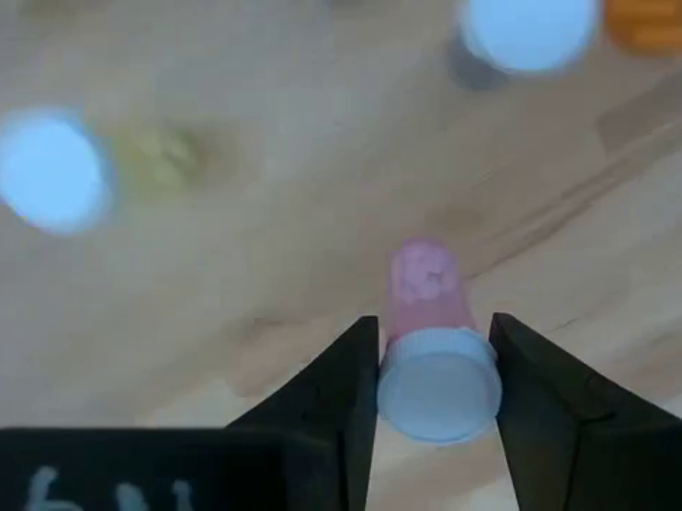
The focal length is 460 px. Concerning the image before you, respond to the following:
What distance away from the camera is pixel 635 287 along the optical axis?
21.1 cm

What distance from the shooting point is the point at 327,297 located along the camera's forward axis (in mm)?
229

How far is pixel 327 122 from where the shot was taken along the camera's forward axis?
205 millimetres

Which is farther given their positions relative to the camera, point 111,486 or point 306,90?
point 306,90

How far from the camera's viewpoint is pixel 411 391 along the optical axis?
8.7 cm

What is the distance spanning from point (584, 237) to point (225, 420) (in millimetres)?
209

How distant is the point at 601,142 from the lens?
0.20 m

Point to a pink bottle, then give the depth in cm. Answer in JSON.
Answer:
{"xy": [425, 286], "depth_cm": 11.2}

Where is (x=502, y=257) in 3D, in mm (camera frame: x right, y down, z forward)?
(77, 1, 213)

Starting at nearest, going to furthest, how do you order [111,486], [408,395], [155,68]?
[111,486]
[408,395]
[155,68]

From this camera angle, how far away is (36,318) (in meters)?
0.25

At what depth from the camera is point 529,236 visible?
0.21 meters

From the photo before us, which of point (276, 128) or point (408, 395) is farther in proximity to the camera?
point (276, 128)

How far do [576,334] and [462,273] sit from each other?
67mm

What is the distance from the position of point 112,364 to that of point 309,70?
182mm

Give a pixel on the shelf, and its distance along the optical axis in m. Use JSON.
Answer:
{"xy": [282, 256], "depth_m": 0.225}

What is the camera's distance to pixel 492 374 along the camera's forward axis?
0.08 metres

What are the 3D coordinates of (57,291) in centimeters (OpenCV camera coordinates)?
(-14.2, 1.8, 24.4)

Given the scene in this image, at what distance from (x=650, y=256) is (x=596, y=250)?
0.03 metres
